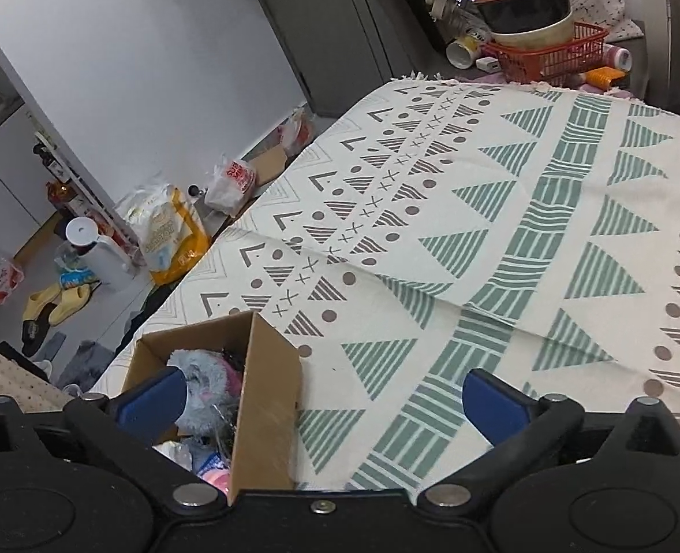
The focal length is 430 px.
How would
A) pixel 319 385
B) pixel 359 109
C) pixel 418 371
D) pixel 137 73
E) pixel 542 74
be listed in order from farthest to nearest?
pixel 137 73 > pixel 359 109 > pixel 542 74 > pixel 319 385 > pixel 418 371

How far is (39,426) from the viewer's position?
0.07 meters

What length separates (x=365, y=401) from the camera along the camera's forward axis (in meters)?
0.38

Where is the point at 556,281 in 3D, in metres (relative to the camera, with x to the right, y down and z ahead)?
(0.201, 0.005, 0.365)

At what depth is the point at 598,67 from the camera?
1.895 feet

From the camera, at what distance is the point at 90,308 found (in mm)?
1487

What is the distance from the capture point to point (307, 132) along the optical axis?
1.63 m

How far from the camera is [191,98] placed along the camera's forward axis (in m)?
1.40

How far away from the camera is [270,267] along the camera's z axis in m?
0.55

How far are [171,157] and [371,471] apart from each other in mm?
1380

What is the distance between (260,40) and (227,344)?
150.5cm

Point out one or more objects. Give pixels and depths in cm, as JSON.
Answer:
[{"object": "patterned bedspread", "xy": [512, 255], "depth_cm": 42.0}]

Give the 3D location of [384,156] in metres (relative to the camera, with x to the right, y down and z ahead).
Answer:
(0.064, -0.171, 0.601)

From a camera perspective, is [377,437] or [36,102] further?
[36,102]

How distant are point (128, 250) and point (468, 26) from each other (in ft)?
4.54

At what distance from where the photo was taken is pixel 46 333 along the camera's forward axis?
1.48m

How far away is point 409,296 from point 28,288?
7.282ft

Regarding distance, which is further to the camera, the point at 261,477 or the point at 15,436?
the point at 261,477
